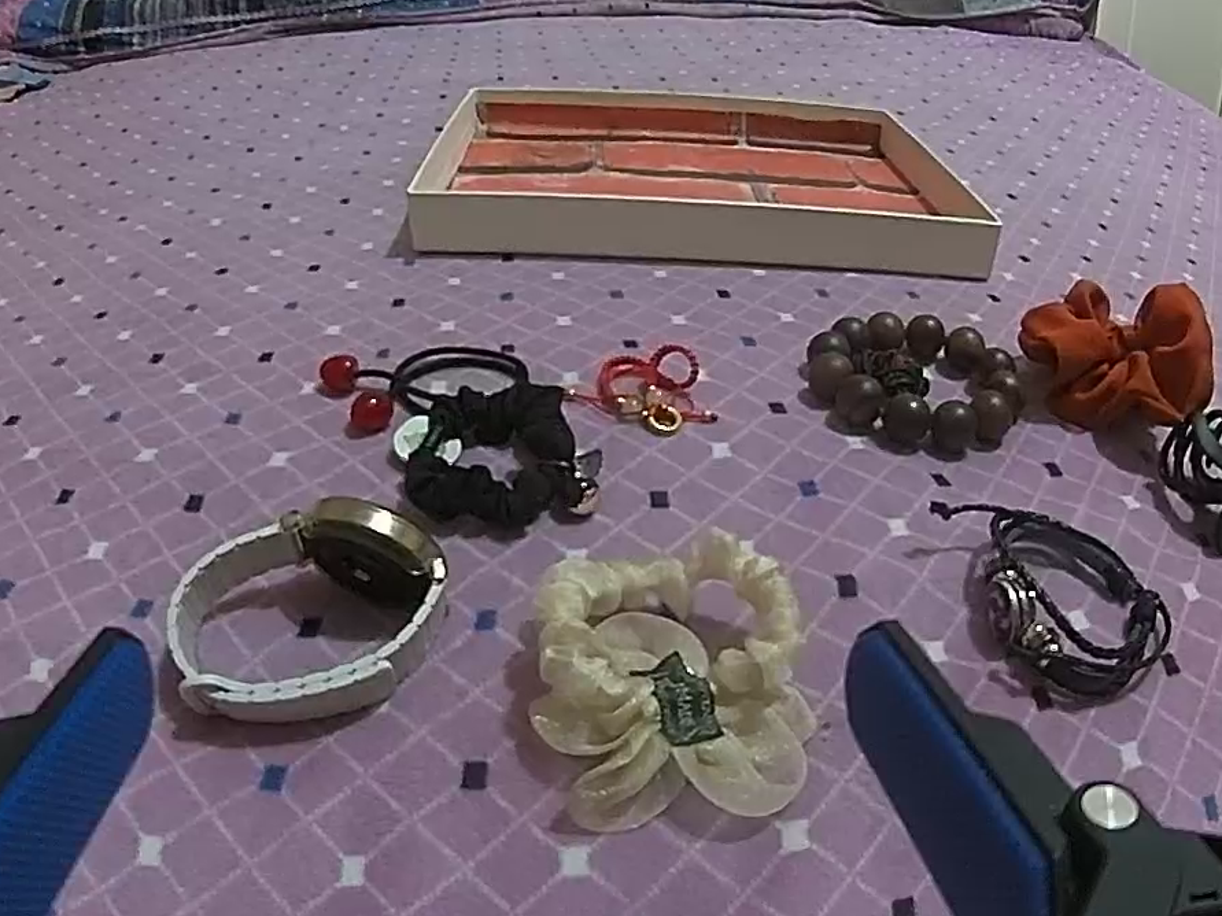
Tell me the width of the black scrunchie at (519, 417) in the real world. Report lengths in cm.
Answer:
The black scrunchie at (519, 417) is roughly 5.7 centimetres across.
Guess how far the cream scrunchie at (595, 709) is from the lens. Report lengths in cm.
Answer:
The estimated depth of the cream scrunchie at (595, 709) from the camera is 18.7 centimetres.
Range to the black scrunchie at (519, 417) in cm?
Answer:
The range from the camera to the black scrunchie at (519, 417) is 29.9 centimetres.
